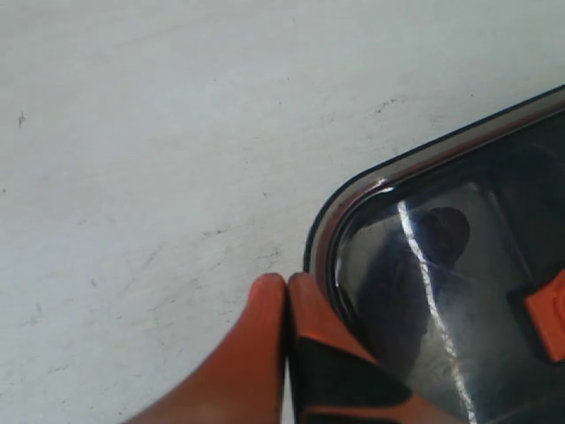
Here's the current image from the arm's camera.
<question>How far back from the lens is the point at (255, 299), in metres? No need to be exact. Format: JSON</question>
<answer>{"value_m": 0.10}</answer>
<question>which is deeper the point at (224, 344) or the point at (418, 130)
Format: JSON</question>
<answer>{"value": "point at (418, 130)"}</answer>
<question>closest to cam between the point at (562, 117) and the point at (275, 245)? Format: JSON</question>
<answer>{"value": "point at (562, 117)"}</answer>
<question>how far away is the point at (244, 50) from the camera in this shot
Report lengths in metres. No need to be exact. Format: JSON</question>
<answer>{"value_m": 0.24}</answer>
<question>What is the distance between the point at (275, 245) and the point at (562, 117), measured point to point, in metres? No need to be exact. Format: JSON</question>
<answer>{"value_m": 0.14}</answer>
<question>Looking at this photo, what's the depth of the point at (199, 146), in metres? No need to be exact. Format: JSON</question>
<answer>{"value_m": 0.23}</answer>
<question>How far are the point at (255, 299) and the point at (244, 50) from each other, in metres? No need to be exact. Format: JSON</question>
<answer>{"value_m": 0.18}</answer>
